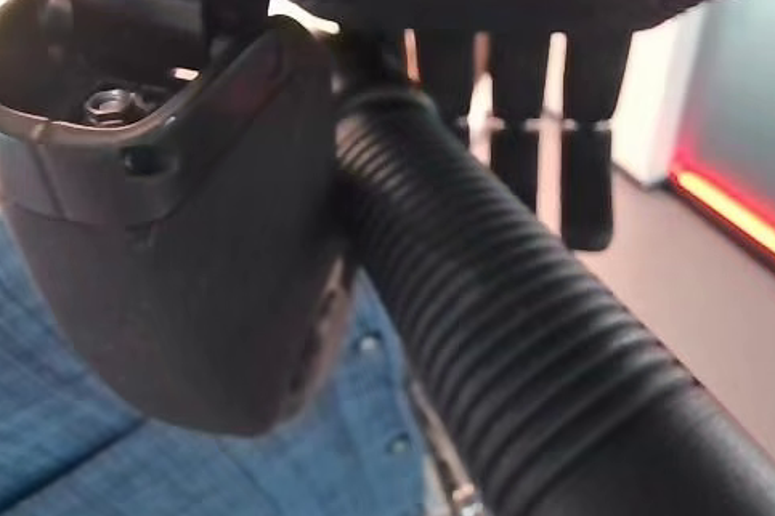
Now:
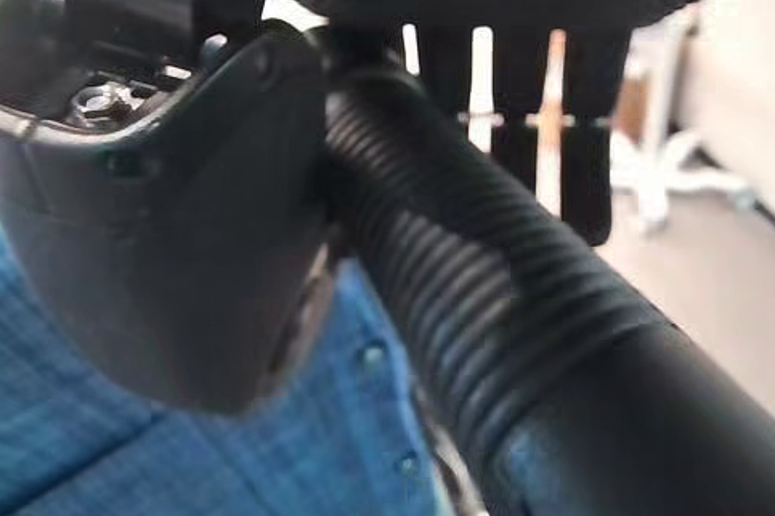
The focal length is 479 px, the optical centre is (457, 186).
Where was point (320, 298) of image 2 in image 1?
on the gripper
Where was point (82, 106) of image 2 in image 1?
moved
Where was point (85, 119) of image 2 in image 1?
moved
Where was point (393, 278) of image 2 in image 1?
on the gripper
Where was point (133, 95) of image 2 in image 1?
moved
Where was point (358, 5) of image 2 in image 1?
on the gripper
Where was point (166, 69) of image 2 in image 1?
moved
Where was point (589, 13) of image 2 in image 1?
on the gripper
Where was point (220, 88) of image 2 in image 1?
on the gripper
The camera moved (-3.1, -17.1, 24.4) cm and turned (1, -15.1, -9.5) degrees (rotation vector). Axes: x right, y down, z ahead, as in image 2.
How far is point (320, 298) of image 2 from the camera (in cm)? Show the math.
In image 1: it moves with the camera, so can't triangulate
Estimated depth: about 9.3 cm
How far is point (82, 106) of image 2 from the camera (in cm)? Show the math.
In image 1: it moved, so can't triangulate
Estimated depth: about 5.7 cm
